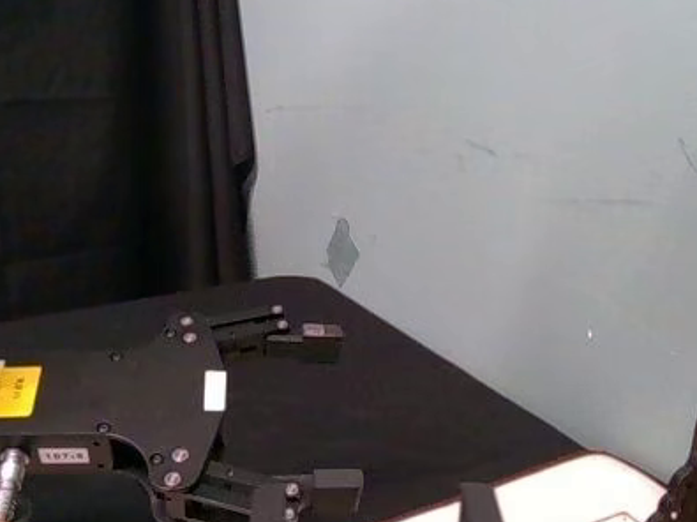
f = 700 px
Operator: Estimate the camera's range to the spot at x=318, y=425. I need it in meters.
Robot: 0.497 m
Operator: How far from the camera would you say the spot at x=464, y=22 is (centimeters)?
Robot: 52.6 cm
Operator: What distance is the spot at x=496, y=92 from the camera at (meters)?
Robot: 0.510 m
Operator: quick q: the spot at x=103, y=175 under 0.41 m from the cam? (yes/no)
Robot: no
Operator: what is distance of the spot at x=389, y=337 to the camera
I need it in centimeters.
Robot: 64.9 cm
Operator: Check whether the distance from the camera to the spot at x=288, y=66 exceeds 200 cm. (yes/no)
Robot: no
